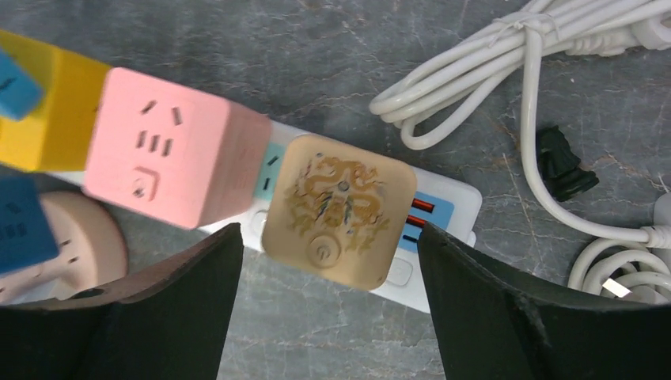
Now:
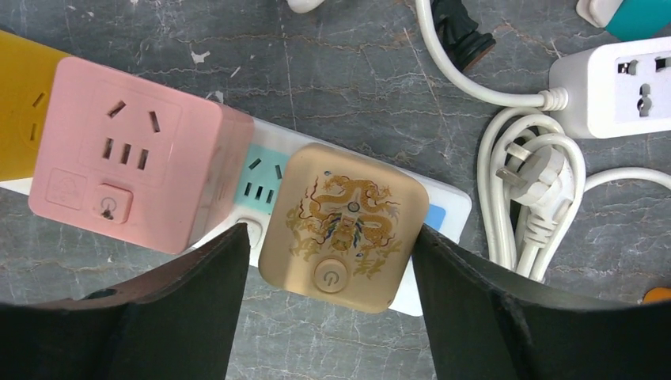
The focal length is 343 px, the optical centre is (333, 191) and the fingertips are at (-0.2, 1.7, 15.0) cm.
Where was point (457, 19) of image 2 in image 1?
[559, 153]
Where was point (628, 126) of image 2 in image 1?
out of view
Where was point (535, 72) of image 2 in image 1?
[638, 204]
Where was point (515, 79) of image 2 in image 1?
[615, 209]
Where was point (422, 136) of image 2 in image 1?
[511, 253]
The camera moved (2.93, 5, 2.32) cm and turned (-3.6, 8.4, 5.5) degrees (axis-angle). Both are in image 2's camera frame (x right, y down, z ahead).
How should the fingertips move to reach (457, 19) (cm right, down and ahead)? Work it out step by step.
Match in image 1: (559, 153)
Lens distortion: small
Without the rotation = (559, 153) rotated by (3.6, -8.4, -5.5) degrees = (490, 117)
Shift in y = 117 - 19 = 98 px
Pixels from centre = 117 - 191 = -74 px
Depth = (focal length · move down - pixels from centre · move ahead) / shift = (343 · 5 - (-74) · 2.32) / 98 = (1715 - (-171.68)) / 98 = 1886.68 / 98 = 19.3 cm
Right of the camera = (x - centre x) · depth / focal length = (457 - 333) · 19.3 / 343 = 7.0 cm
Down from the camera = (y - centre y) · depth / focal length = (19 - 191) · 19.3 / 343 = -9.7 cm
From the fingertips = (right, down, depth) - fingertips = (7.0, -9.7, 19.3) - (-0.2, 1.7, 15.0) = (7.2, -11.4, 4.3) cm
If I closed now, would that point be between the fingertips? no
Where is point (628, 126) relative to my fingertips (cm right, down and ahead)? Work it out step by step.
Match in image 1: out of view, so can't triangulate
Estimated depth ≈ 18.3 cm
Right of the camera ≈ 15.9 cm
Down from the camera ≈ -3.5 cm
From the fingertips = (right, down, depth) - fingertips = (15.9, -3.5, 18.3) - (-0.2, 1.7, 15.0) = (16.1, -5.2, 3.3) cm
If I closed now, would that point be between the fingertips? no
